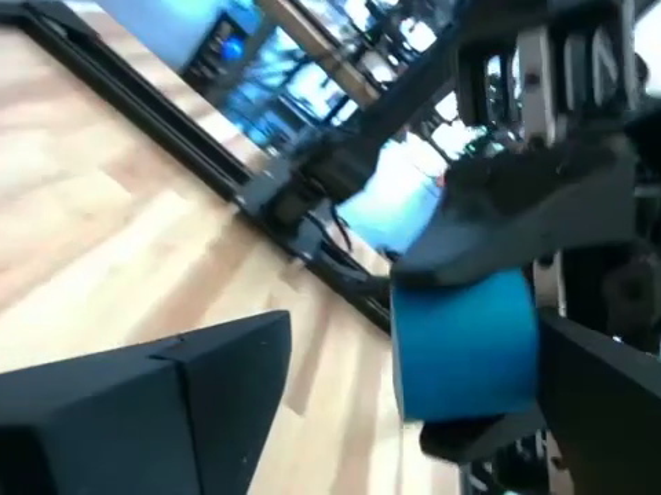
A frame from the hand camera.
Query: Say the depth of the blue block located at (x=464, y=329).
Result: 3.9 in
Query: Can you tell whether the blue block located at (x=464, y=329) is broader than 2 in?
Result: no
